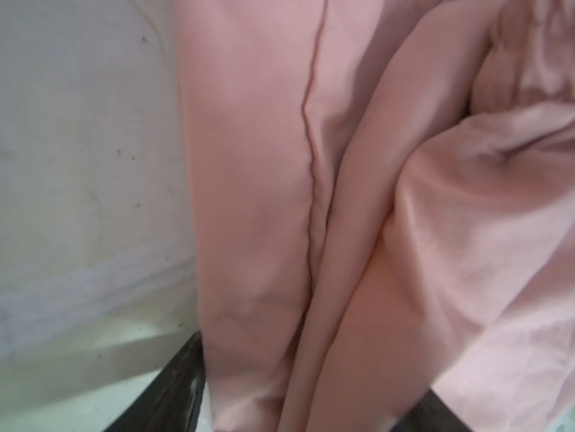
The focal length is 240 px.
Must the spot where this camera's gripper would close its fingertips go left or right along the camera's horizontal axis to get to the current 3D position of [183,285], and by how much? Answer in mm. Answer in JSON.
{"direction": "left", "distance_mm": 38}

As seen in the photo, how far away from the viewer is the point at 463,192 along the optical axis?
6.6 centimetres

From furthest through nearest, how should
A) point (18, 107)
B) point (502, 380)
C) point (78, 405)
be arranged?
point (502, 380) → point (78, 405) → point (18, 107)

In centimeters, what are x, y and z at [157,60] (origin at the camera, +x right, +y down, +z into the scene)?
(-4.0, -4.5, 7.4)

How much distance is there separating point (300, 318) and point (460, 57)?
0.314 ft

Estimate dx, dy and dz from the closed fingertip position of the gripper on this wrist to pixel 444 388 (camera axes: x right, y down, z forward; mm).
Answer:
(62, 16, 2)

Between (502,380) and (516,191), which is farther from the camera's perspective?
(502,380)

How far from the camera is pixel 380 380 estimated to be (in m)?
0.07

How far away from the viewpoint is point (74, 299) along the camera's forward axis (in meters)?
0.08

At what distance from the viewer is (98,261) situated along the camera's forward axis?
0.08 m

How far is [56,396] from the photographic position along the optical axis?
0.271ft

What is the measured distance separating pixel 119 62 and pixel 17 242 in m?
0.06

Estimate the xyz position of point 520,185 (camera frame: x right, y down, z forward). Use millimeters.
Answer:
(64, -8, 66)

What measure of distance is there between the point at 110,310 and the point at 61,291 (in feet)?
0.05

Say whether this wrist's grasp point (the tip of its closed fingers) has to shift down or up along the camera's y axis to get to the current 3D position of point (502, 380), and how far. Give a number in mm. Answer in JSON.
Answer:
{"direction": "down", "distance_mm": 19}

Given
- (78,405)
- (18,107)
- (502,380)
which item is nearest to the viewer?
(18,107)

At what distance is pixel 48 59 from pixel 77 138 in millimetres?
20

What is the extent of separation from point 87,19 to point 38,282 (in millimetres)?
73

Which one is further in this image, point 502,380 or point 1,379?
point 502,380

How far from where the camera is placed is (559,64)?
6.0 centimetres

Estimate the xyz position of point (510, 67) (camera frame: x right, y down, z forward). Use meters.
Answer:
(0.061, -0.038, 0.065)

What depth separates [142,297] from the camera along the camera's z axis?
0.09m

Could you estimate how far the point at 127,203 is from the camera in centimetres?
7.9

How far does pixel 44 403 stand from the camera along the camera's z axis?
8.2 cm

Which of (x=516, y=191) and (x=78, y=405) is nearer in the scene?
(x=516, y=191)

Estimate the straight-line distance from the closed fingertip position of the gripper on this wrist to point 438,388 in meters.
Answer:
0.06
